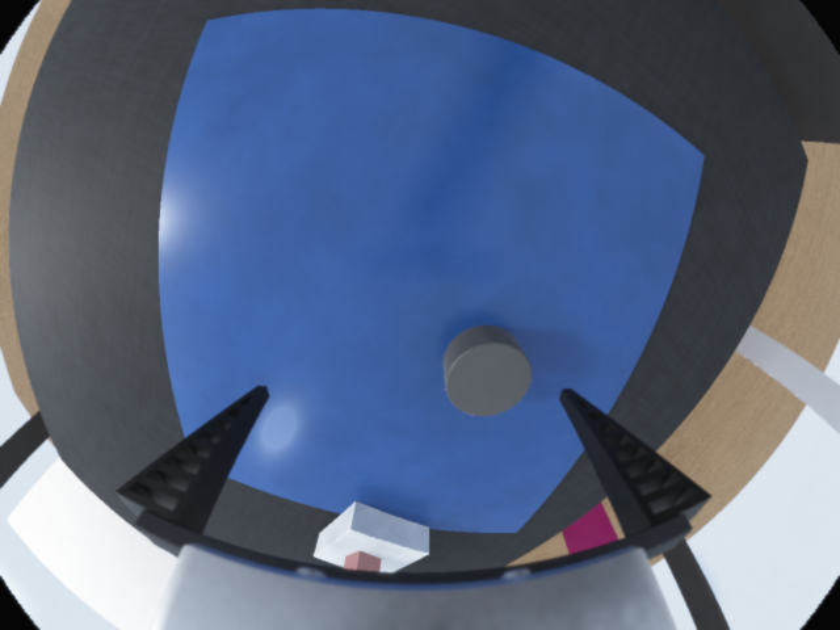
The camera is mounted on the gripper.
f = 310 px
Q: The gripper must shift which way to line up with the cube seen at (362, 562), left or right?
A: Left, I think.
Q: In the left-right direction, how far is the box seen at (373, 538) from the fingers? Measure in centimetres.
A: I'd say 4.2 cm left.
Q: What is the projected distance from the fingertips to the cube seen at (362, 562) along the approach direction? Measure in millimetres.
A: About 40 mm along the axis.
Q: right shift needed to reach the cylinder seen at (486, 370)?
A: yes
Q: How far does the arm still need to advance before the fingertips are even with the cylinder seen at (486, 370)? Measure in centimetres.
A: Approx. 6.7 cm.
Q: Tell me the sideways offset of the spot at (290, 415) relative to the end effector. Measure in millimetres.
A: About 103 mm left, I think.
